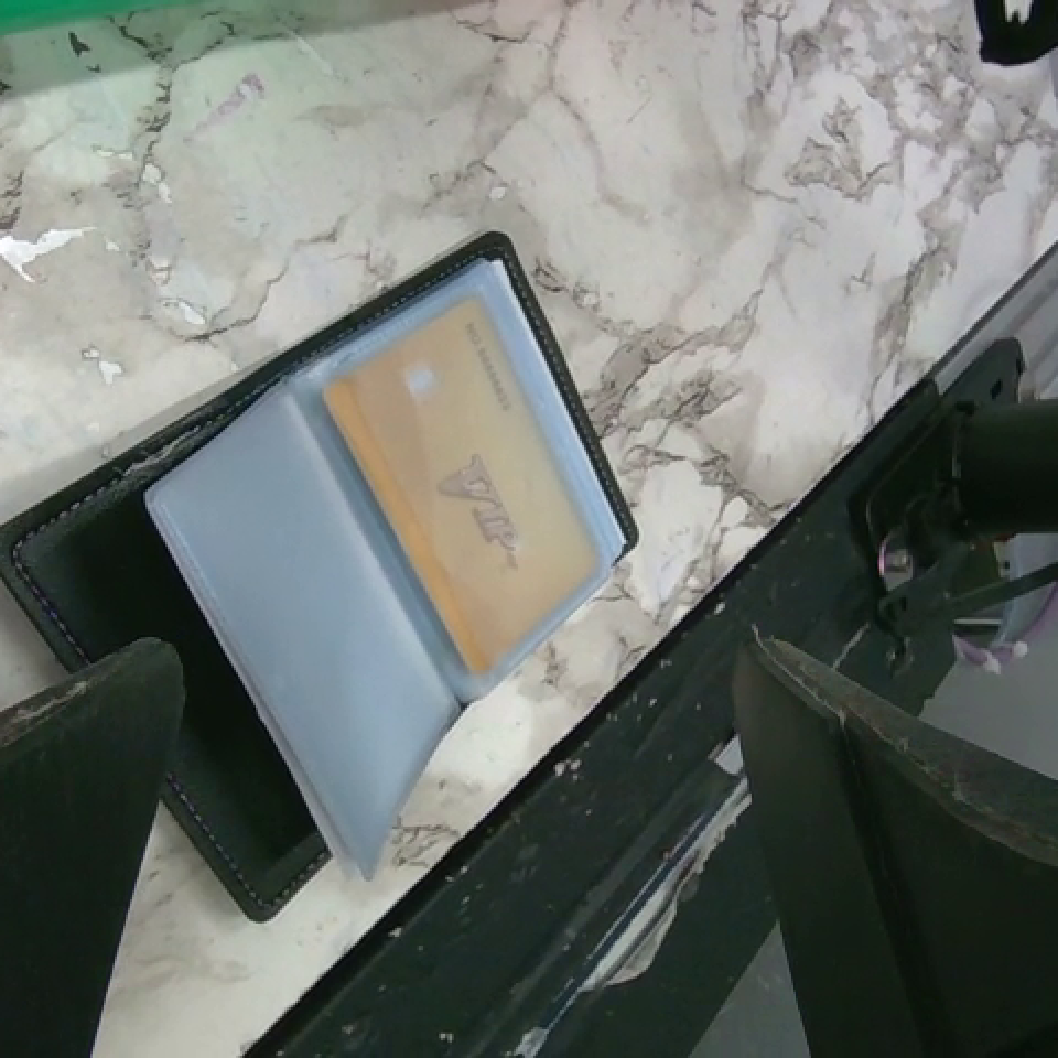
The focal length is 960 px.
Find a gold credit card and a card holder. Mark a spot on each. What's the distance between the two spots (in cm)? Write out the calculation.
Gold credit card: pixel (430, 413), depth ≈ 24.0 cm
Card holder: pixel (80, 556), depth ≈ 18.8 cm
Difference across the image ≈ 7.4 cm
Depth difference = 24.0 - 18.8 = 5.2 cm
Distance = sqrt(difference across the image^2 + depth difference^2) = sqrt(7.4^2 + 5.2^2) = 9.0 cm
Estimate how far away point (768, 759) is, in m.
0.133
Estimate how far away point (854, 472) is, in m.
0.408
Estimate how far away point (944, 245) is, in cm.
47.1
